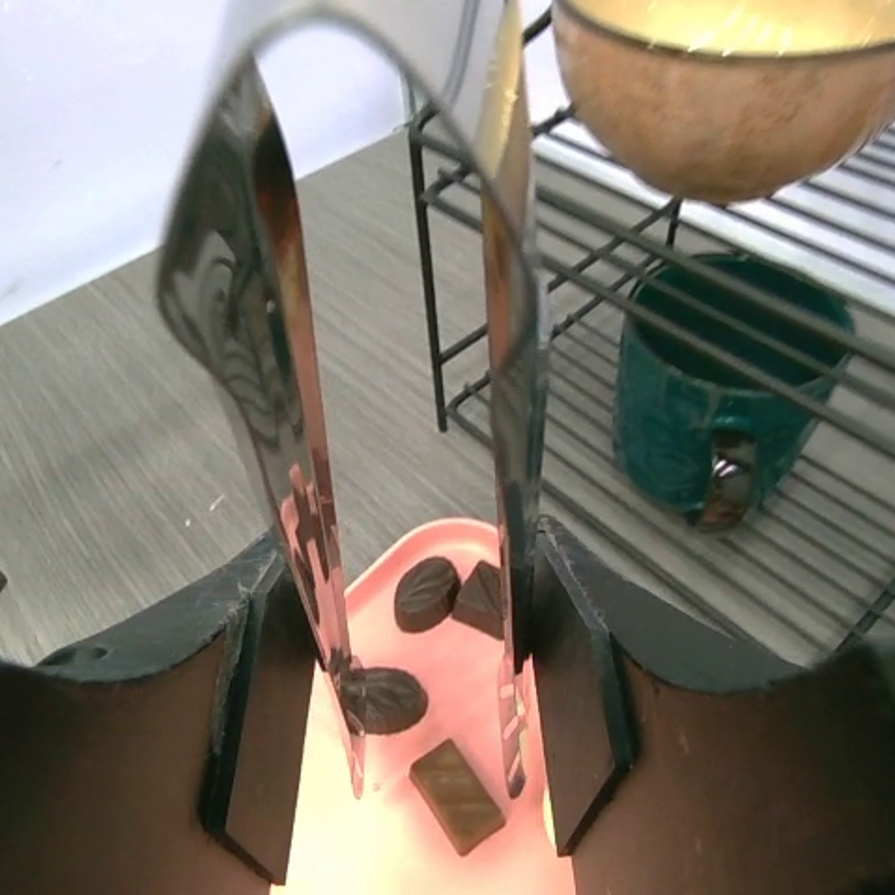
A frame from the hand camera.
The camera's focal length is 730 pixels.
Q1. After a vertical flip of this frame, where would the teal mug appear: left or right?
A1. Right

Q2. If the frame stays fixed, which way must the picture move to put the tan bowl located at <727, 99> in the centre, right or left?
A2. Left

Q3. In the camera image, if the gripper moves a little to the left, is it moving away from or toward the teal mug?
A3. Away from

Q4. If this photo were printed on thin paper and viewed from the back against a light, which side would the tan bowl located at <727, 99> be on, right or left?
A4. Left

